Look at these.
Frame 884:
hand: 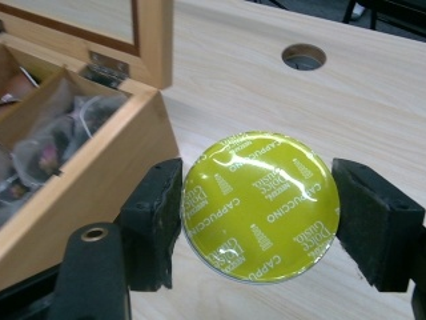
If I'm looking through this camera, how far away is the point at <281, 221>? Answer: 0.079 metres.
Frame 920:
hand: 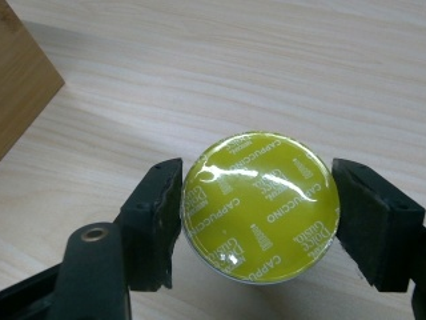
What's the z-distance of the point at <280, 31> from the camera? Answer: 0.229 metres.
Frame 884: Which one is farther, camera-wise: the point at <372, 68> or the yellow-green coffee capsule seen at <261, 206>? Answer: The point at <372, 68>.
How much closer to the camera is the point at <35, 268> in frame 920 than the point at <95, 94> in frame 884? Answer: 0.067 metres.
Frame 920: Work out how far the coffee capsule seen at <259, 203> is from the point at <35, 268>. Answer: 0.130 metres.
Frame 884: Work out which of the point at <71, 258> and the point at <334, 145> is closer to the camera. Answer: The point at <71, 258>.
